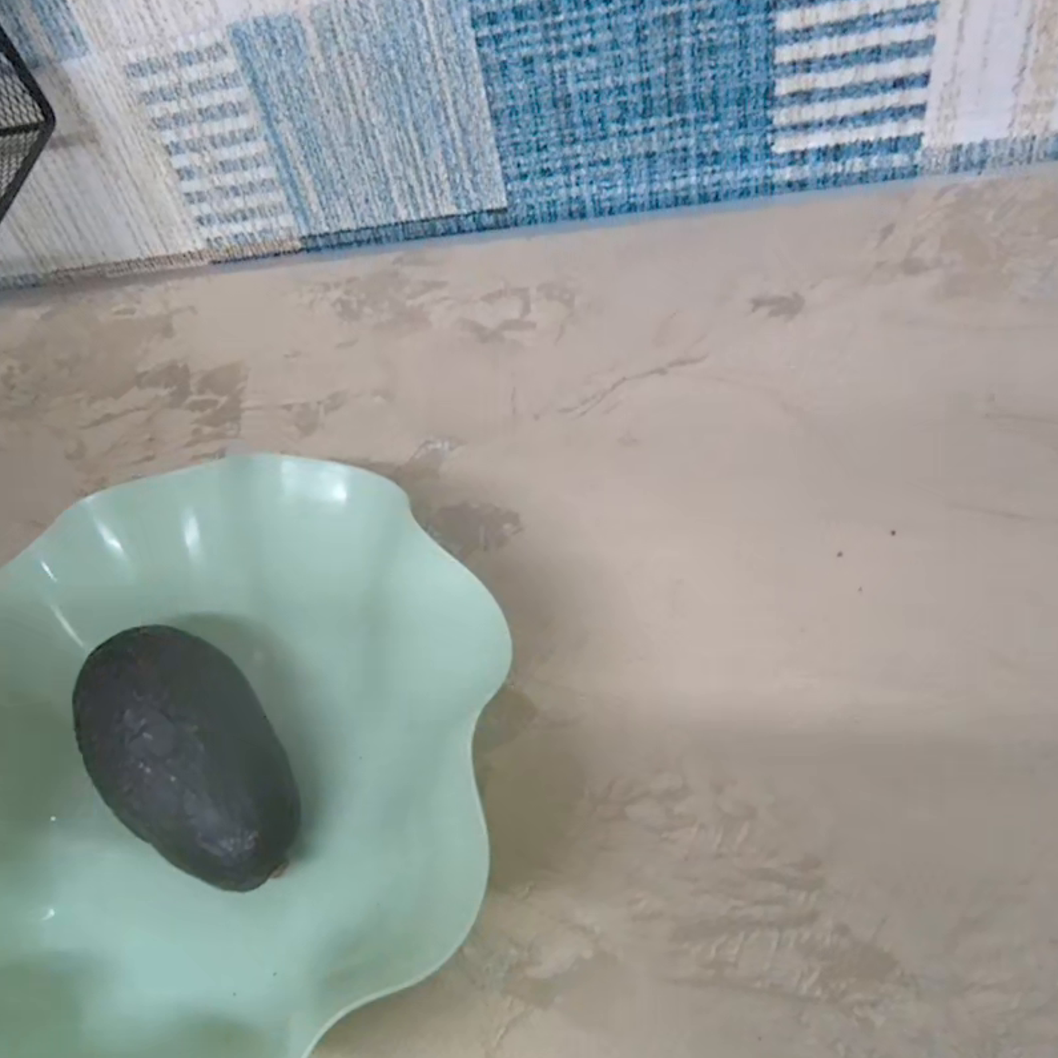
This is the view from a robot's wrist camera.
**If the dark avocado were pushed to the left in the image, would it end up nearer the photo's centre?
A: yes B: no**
B: no

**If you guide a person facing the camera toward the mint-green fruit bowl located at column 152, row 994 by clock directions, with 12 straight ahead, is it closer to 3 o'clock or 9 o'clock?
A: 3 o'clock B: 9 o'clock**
A: 3 o'clock

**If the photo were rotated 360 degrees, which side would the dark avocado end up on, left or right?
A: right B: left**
B: left

